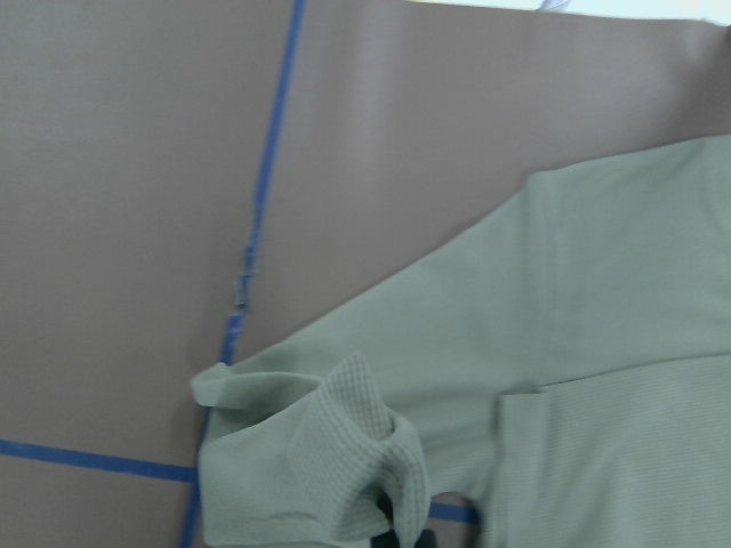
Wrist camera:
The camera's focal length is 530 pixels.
what is distance of the spot at pixel (151, 320) to the camera
Answer in centimetres.
Answer: 39.2 cm
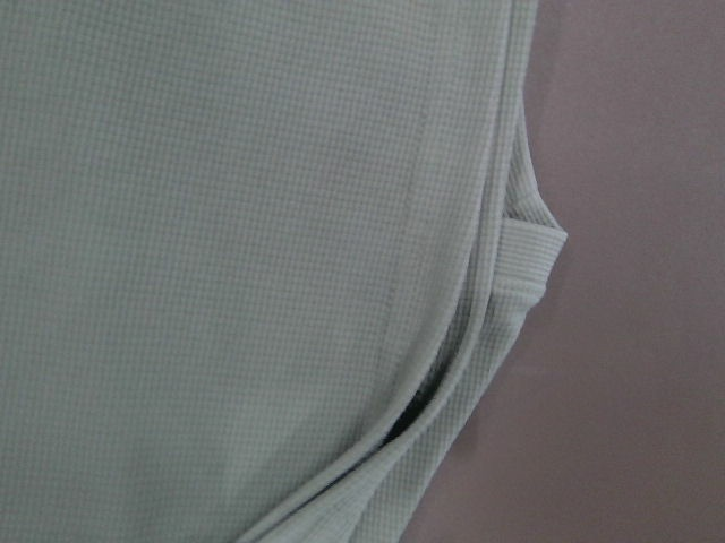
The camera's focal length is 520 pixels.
what is distance of the spot at pixel (616, 407) to the camera
Answer in centimetres.
Answer: 19.3 cm
